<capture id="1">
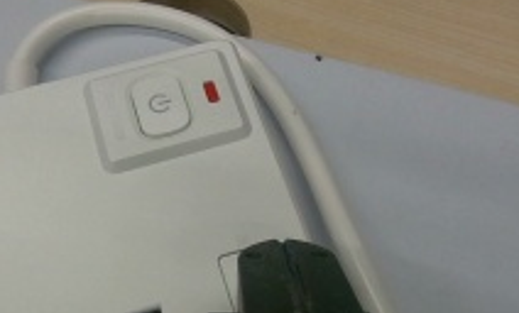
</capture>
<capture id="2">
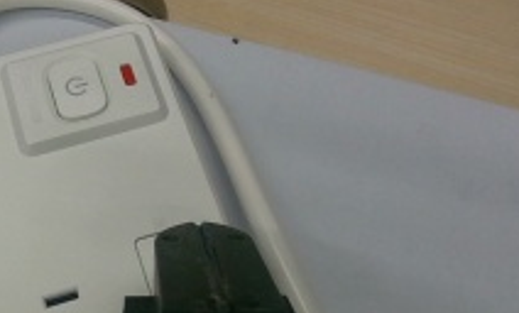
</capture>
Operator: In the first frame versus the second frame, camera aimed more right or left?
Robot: left
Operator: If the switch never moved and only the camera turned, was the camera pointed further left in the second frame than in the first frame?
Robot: no
